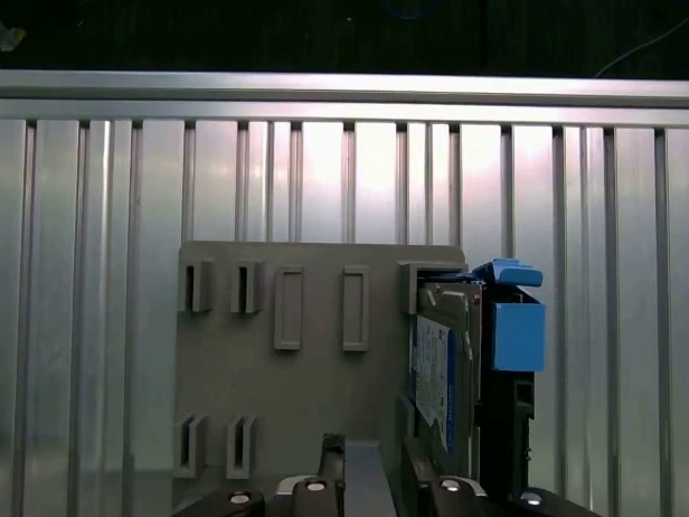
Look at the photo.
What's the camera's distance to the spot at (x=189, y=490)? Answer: approximately 0.311 m
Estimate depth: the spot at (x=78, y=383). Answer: approximately 0.318 m
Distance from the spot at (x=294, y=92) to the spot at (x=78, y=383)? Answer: approximately 0.266 m
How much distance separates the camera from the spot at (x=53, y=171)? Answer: approximately 0.324 m
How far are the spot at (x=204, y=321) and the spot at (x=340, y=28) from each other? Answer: approximately 1.043 m
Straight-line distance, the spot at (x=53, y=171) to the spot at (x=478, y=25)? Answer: approximately 1.121 m
